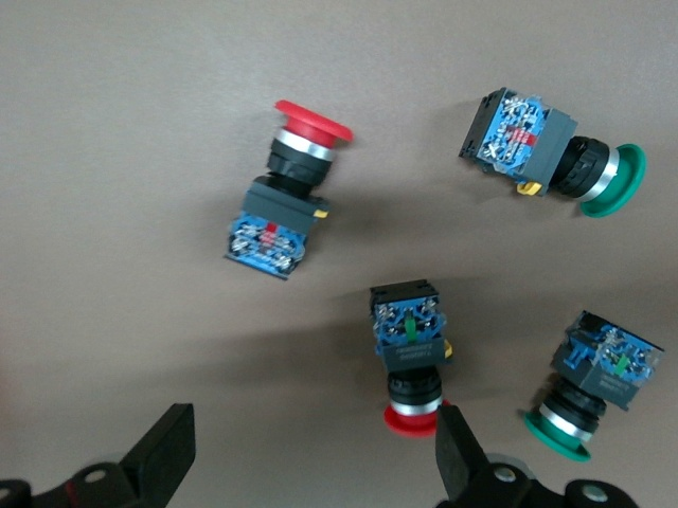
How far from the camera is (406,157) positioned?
8.45 inches

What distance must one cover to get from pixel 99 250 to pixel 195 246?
0.167 ft

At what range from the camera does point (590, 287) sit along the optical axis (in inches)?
9.38

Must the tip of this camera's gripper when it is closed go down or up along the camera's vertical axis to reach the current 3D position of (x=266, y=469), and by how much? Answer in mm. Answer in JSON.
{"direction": "down", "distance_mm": 69}

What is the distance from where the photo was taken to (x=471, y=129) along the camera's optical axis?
209mm

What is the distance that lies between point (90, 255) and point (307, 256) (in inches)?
4.55

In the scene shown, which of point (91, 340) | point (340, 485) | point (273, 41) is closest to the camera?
point (273, 41)

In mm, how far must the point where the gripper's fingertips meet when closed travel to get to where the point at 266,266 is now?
71

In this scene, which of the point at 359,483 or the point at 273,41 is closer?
the point at 273,41

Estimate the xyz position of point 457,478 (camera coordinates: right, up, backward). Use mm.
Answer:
(34, -66, -122)

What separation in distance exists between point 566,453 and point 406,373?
0.105m

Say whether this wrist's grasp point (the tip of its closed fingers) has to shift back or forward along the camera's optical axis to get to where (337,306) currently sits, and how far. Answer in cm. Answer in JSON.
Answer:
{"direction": "forward", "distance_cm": 6.8}

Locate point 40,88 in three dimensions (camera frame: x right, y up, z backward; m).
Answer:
(-0.146, 0.082, -0.197)

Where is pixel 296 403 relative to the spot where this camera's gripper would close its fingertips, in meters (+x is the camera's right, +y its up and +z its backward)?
(-0.017, -0.025, -0.081)

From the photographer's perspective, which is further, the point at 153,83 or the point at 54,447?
the point at 54,447

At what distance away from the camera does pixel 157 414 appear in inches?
9.52

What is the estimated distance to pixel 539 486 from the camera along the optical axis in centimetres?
10.4

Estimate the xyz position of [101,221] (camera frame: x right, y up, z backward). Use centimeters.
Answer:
(-12.6, 1.9, -21.3)

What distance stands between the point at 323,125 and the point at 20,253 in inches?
6.90

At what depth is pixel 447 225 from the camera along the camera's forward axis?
0.738ft

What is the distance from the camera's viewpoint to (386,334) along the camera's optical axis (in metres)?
0.209

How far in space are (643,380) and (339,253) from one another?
180 mm

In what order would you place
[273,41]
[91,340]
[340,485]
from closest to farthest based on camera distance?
[273,41] → [91,340] → [340,485]

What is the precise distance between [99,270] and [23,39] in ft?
0.374

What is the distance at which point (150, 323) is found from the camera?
0.228m

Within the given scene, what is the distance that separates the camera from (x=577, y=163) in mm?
191

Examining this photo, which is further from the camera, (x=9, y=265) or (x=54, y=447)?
(x=54, y=447)
